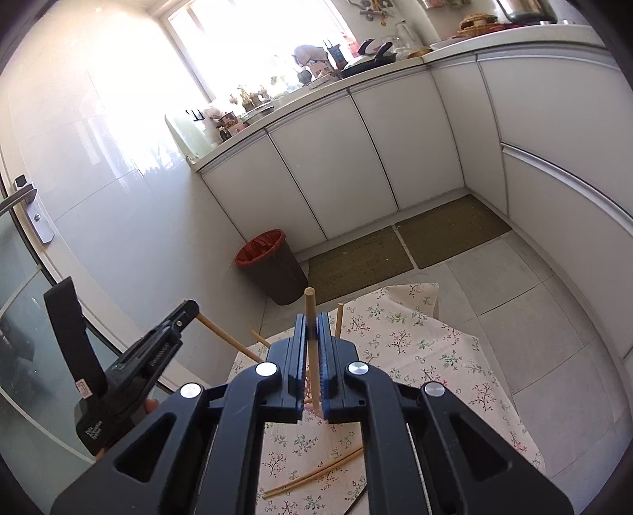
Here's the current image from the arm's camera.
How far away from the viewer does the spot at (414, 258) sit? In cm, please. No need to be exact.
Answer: Approximately 99 centimetres.
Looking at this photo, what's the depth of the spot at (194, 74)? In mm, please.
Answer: It's roughly 1217 millimetres from the lens.
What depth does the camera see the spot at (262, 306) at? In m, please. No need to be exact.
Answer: It's roughly 1.21 metres from the lens.
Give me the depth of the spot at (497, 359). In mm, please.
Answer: The camera is 502 millimetres from the spot at (497, 359).
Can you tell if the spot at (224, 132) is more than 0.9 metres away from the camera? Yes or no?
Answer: yes
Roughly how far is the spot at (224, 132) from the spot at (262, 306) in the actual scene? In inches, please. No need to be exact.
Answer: That's roughly 44 inches.
